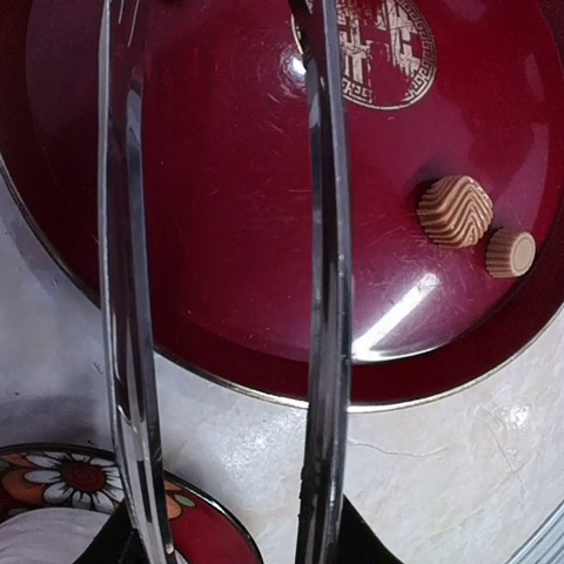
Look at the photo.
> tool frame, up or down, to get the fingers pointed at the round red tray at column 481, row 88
up
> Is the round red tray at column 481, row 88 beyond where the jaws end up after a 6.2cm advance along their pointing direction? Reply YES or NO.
YES
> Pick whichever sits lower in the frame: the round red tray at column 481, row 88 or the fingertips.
the fingertips
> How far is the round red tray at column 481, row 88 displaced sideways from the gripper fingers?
right: 121mm
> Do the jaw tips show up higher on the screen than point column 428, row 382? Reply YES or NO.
NO
